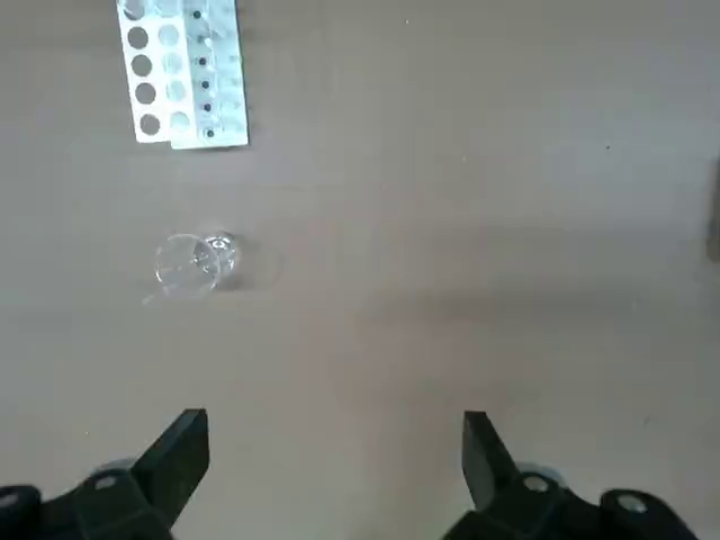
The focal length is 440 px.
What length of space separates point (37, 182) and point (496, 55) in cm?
63.8

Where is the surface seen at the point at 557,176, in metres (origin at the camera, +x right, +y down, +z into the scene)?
(0.258, -0.132, 0.573)

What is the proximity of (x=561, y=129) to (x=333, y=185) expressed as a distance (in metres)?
0.305

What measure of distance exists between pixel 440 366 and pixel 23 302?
61.3 cm

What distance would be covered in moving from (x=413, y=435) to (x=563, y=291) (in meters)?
0.299

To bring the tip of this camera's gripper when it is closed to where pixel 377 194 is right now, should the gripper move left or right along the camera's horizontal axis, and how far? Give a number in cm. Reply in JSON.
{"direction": "right", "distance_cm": 2.9}

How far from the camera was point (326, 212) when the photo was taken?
0.591m

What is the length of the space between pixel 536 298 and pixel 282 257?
0.355m

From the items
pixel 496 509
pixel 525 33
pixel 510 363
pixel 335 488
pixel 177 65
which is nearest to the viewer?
pixel 496 509

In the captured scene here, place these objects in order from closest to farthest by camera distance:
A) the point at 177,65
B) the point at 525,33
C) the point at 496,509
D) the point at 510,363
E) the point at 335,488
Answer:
the point at 496,509, the point at 177,65, the point at 525,33, the point at 510,363, the point at 335,488

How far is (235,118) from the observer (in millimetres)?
566

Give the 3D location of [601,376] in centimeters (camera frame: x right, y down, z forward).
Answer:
(34.3, 14.3, 62.1)

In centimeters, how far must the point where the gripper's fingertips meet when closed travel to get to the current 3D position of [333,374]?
48.8

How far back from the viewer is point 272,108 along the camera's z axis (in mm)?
568

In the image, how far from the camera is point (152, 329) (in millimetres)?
631

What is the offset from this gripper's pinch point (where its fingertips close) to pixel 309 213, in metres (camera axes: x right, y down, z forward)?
(-0.062, -0.136, 0.436)

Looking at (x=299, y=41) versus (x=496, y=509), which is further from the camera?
(x=299, y=41)

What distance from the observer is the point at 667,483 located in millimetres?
649

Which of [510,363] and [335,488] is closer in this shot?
[510,363]

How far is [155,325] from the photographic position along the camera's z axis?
63.0 cm

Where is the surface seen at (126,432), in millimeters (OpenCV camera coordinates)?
(-361, 240, 663)

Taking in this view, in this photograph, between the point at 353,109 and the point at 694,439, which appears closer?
the point at 353,109

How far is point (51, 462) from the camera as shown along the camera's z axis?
2.220 ft

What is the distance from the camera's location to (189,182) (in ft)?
1.936

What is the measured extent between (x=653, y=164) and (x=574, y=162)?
4.04 inches

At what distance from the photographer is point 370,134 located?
0.571 m

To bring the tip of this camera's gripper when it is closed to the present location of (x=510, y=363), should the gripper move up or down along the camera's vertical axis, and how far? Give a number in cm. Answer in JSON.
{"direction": "down", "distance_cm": 7.5}
